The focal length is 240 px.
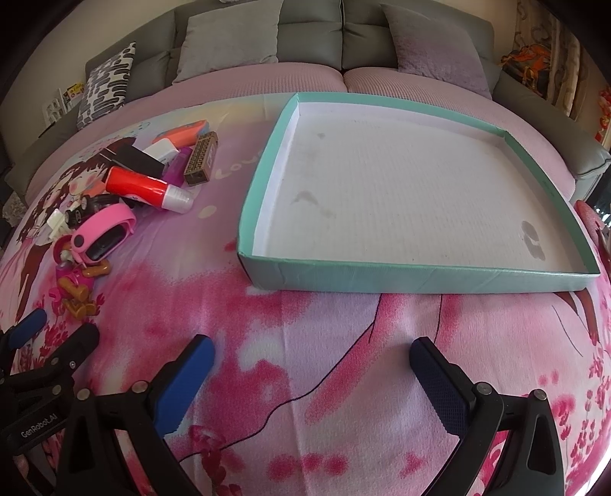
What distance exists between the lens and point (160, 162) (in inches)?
7.19

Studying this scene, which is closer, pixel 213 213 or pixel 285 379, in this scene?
pixel 285 379

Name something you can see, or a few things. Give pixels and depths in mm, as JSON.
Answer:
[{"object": "red bottle", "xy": [147, 185], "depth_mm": 132}, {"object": "peach case", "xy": [183, 134], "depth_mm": 209}, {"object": "brown block", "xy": [201, 158], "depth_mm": 179}, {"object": "shallow teal box", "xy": [412, 273], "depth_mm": 98}]

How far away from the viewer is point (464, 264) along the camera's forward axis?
0.123 metres

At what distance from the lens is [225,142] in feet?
0.705

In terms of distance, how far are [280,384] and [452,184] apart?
0.193 m

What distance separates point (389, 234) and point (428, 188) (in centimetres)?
6.4

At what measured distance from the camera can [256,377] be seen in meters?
0.098

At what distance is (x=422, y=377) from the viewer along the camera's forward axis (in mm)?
87

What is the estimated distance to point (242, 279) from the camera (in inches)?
4.93

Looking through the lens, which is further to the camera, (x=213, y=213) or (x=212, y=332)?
(x=213, y=213)

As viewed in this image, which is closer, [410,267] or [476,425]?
[476,425]

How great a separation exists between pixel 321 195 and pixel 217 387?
132mm

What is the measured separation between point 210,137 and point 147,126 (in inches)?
9.40

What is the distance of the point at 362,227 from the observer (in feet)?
0.458

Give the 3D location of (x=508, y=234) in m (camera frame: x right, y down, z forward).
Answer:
(0.157, -0.028, 0.135)

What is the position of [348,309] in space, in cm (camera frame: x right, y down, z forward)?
(1.9, 2.0, 11.5)

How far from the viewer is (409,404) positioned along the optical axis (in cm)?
8.8
